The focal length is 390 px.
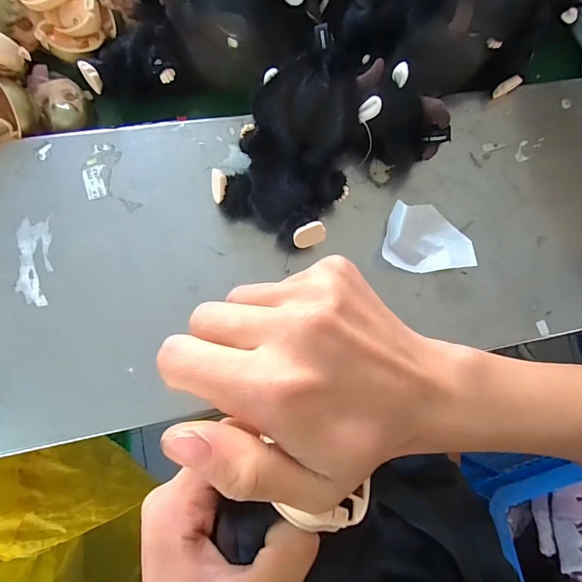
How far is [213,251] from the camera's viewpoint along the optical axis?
316 mm

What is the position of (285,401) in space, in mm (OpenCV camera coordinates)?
(-2, 37, 129)

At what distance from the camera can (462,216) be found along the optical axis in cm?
34.9

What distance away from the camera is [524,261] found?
352 millimetres

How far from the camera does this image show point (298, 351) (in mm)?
135

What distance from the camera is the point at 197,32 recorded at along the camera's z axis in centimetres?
31.6

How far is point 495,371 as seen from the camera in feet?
0.617

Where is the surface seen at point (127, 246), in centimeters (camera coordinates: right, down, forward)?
(-13.0, -3.5, 30.8)

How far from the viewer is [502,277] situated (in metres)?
0.348

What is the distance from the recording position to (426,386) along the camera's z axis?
0.556 ft

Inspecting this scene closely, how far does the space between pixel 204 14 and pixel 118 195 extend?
159 millimetres

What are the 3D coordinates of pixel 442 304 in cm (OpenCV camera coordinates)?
(13.0, 1.1, 33.3)

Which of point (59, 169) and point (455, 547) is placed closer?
point (59, 169)

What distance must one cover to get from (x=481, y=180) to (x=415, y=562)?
1.147 ft

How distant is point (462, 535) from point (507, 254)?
10.41 inches

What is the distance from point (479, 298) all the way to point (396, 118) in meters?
0.169

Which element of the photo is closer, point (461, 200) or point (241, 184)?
point (241, 184)

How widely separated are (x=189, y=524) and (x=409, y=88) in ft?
1.063

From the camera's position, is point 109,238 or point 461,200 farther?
point 461,200

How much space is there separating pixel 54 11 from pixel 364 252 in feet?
1.077

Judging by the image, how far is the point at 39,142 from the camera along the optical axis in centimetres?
31.2
